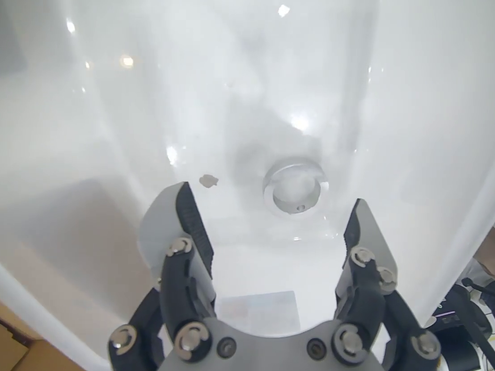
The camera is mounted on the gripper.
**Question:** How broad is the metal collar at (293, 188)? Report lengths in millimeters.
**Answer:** 52 mm

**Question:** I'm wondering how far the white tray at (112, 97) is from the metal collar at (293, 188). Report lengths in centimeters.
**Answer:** 14.2 cm

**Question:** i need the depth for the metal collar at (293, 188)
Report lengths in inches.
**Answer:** 7.1 in

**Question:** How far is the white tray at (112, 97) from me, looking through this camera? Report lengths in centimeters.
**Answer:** 13.0 cm

